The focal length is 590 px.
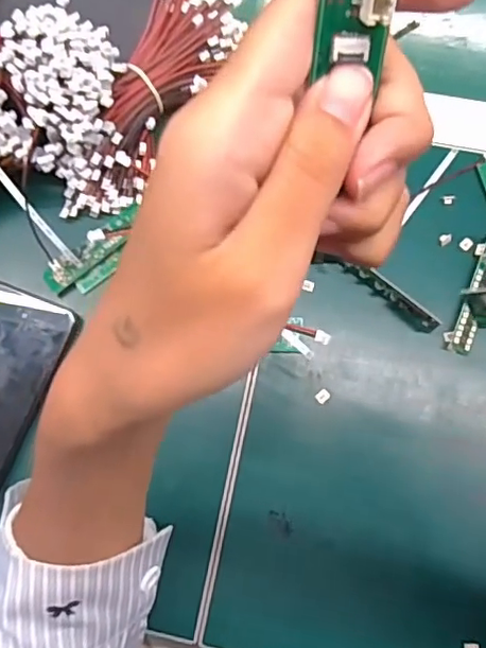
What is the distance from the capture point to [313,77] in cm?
13.8

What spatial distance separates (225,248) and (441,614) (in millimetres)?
319

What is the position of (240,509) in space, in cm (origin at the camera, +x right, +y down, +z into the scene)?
(-0.2, 11.3, 37.3)

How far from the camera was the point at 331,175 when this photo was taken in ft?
0.448

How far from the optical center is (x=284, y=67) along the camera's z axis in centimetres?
12.9

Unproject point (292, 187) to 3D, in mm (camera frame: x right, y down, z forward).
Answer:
(11, -32, 134)

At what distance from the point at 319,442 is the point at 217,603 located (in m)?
0.113

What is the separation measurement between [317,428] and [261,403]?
39 mm

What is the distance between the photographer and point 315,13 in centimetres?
12.8

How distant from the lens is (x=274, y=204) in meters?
0.134

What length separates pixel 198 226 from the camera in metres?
0.132

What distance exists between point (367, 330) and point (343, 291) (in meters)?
0.031

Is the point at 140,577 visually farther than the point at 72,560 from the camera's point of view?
Yes

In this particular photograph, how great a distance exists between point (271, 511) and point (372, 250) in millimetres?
250

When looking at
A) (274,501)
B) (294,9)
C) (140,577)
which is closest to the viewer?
(294,9)

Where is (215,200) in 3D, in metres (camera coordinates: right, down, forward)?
(-0.006, -0.028, 0.130)

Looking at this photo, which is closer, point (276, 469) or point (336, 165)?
point (336, 165)

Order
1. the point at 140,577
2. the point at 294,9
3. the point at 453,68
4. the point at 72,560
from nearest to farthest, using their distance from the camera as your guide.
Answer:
the point at 294,9 → the point at 72,560 → the point at 140,577 → the point at 453,68

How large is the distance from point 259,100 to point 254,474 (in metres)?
0.288

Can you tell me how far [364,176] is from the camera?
141mm

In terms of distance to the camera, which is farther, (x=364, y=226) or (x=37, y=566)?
(x=37, y=566)

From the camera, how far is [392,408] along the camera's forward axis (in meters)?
0.384

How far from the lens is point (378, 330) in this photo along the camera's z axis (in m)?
0.395
